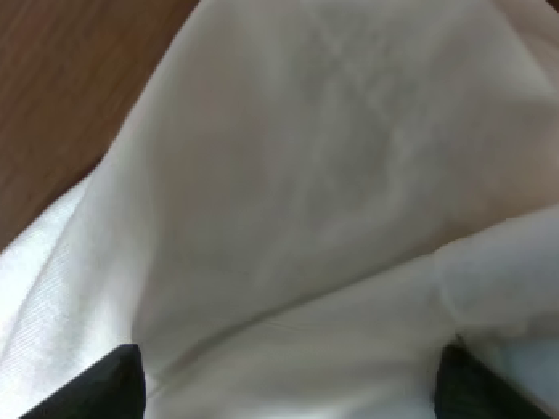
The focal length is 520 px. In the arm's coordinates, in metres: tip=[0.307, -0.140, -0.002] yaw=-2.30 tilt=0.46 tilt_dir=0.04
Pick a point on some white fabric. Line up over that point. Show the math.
White fabric: pixel (391, 182)
Going straight down, the gripper lands at: (313, 362)
Offset right in the picture ≈ 0.015 m
Offset up in the picture ≈ 0.037 m
Picture right, in the arm's axes = (cos(yaw), sin(yaw)) = (cos(-2.30), sin(-2.30)) = (-0.666, -0.746)
Picture up, in the arm's axes = (-sin(yaw), cos(yaw)) = (0.746, -0.666)
Move = offset right · picture right + offset up · picture up = 0.015 · (-0.666, -0.746) + 0.037 · (0.746, -0.666) = (0.018, -0.036) m
New position = tip + move = (0.307, -0.140) + (0.018, -0.036) = (0.325, -0.176) m
Length of the move = √(0.018² + (-0.036)²) = 0.040 m
Lined up to begin with (within 0.02 m)? 0.040 ≥ 0.02, so no
